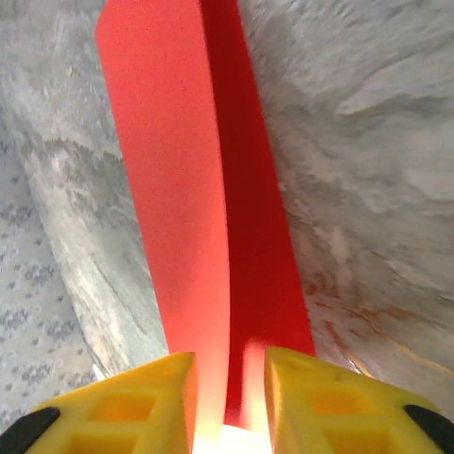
[request] How far left or right of the fingertips is the red paper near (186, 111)?
[reply] 14 mm left
[request] What is the depth gap between the gripper fingertips and the red paper, along the approach direction only?
(A) 31 mm (B) 194 mm (C) 57 mm (D) 105 mm
[reply] C
